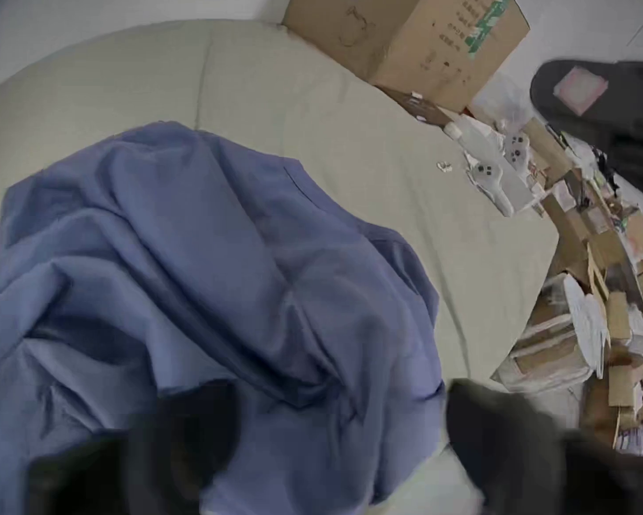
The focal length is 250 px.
1. Could you tell me how far apart the point at (516, 219) and the point at (143, 216) really are (centimeters)? Roughly is fine.
approx 63 cm
2. Give the depth of the point at (516, 219) relative to the camera. Answer in centimeters. Roughly is fine.
It's about 45 cm away.
3. Is the point at (378, 225) less than 20 cm away from where the picture was taken?
no
4. Pick the farther one: the point at (342, 139) or the point at (139, 277).
The point at (342, 139) is deeper.
